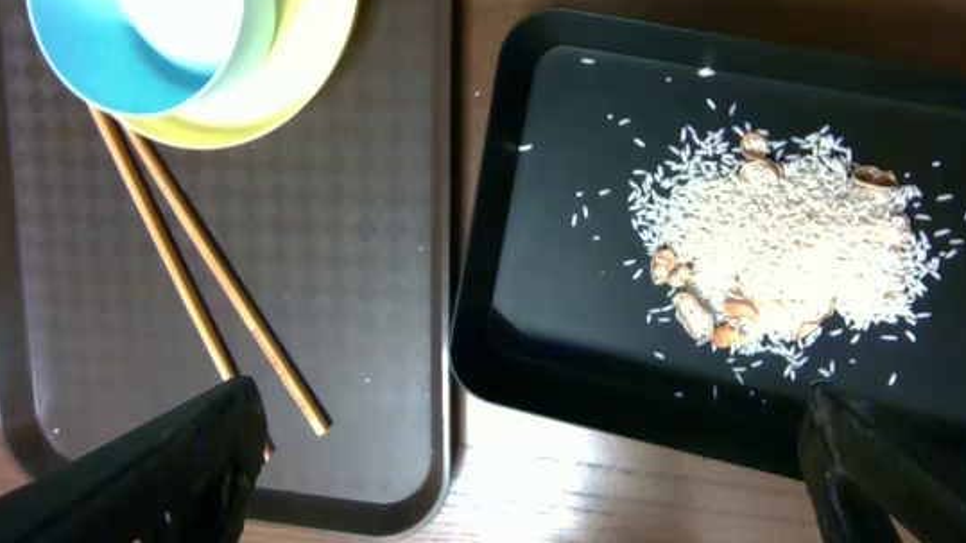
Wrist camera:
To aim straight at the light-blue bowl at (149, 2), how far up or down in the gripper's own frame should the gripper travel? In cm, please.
Up: 4.7 cm.
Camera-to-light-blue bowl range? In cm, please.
32.4 cm.
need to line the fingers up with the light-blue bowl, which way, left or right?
Left.
